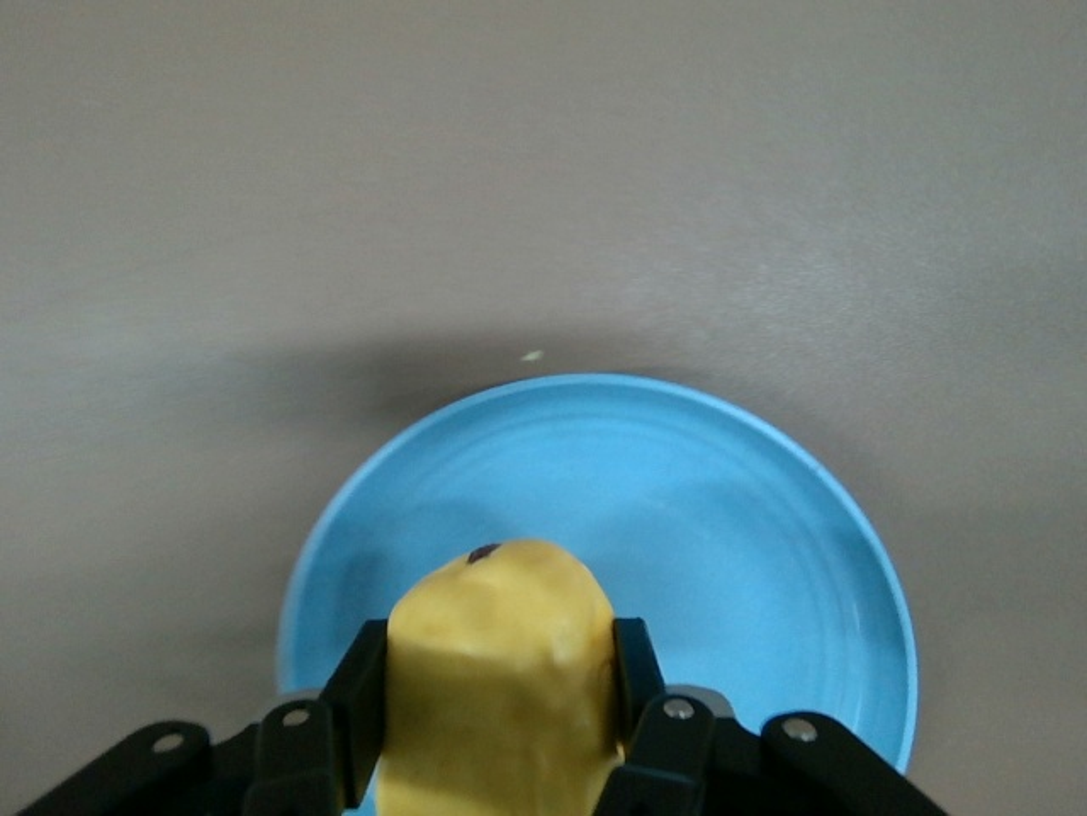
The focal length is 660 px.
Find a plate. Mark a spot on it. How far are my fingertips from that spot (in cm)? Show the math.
Where the fingertips would meet: at (504, 650), depth ≈ 16.4 cm
Plate: at (715, 534), depth ≈ 21.1 cm
Forward = object depth - fingertip depth = 21.1 - 16.4 = 4.7 cm
Right of the fingertips ≈ 6.5 cm
Down from the fingertips ≈ -2.0 cm
Straight-line distance = √(forward² + right² + down²) = √(4.7² + 6.5² + (-2.0)²) = 8.3 cm
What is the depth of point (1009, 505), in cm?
20.9
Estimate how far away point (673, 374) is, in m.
0.214
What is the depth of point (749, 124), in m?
0.204
